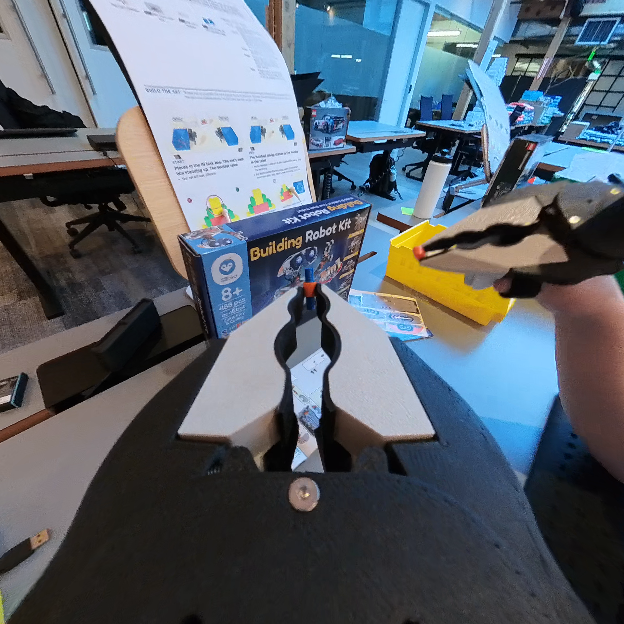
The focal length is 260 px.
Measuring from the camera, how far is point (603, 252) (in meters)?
0.191

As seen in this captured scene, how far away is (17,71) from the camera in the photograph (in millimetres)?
2610

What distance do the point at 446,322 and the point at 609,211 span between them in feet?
1.328

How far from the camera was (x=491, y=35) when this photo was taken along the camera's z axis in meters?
4.603

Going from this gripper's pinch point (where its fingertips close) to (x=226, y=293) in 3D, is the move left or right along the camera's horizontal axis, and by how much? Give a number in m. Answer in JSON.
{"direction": "left", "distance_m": 0.116}

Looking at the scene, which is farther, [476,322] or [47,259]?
[47,259]

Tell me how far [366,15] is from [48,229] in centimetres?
568.9

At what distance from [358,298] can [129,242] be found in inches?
86.49

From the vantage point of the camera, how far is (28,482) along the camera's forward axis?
12.15 inches

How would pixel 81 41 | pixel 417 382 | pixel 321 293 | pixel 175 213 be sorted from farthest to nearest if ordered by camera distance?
pixel 81 41, pixel 175 213, pixel 321 293, pixel 417 382

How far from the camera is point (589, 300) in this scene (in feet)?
0.801

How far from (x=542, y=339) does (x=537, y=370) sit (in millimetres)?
110

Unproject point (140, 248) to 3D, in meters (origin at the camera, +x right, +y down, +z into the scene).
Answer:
(-1.320, -0.493, 2.020)

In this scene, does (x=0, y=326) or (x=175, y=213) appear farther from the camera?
(x=0, y=326)

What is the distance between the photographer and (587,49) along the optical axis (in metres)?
4.799

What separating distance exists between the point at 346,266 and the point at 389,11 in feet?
22.022

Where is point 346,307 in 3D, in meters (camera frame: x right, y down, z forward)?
(0.015, -0.002, 0.113)

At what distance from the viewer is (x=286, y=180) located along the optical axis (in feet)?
1.653

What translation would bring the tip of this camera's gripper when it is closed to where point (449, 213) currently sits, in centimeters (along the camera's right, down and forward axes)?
(56.2, -39.1, 91.8)

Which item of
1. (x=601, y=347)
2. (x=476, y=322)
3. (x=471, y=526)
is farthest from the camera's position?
(x=476, y=322)

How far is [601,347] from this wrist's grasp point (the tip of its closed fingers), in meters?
0.329

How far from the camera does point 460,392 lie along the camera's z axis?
0.453 metres

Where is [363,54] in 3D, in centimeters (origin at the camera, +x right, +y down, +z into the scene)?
(92.8, -461.7, 468.7)

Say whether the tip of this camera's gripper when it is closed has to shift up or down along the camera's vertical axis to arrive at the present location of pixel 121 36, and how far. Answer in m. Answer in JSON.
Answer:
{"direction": "up", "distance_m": 0.299}

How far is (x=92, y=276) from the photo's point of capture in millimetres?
1722

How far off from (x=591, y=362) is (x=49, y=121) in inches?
100.99

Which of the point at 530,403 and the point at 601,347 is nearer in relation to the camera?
the point at 601,347
